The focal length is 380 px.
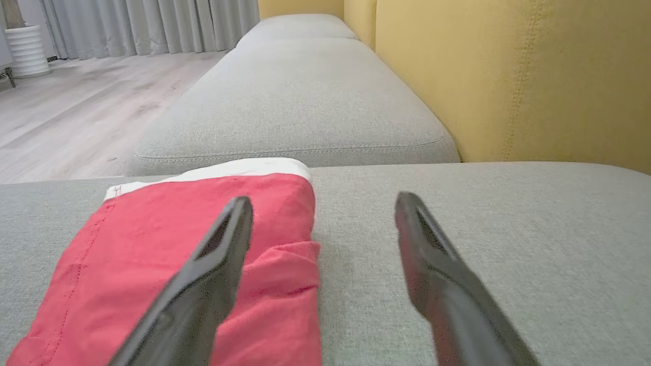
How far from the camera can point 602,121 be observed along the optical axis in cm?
52.9

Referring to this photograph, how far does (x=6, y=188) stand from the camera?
1.406 ft

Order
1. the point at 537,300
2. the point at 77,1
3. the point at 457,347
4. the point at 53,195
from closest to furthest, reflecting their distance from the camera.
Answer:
the point at 457,347, the point at 537,300, the point at 53,195, the point at 77,1

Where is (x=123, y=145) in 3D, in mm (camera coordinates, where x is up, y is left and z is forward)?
(154, 827, 1533)

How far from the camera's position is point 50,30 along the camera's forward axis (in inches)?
131.49

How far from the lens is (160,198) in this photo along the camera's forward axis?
0.259m

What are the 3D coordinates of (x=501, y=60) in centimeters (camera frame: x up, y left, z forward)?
(17.4, -24.9, 53.5)

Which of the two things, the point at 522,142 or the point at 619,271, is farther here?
the point at 522,142

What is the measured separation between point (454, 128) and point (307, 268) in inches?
21.17

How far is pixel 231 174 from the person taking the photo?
0.866 feet

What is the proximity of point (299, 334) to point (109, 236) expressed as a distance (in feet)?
0.463

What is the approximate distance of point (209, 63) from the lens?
3012 millimetres

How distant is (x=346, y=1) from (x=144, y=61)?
188.1cm

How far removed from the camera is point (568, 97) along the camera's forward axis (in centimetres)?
51.3

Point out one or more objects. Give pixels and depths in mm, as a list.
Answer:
- yellow backrest [548, 15]: 475 mm

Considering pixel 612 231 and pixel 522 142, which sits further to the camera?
pixel 522 142

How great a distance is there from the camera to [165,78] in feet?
8.450

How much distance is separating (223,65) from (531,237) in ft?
3.205
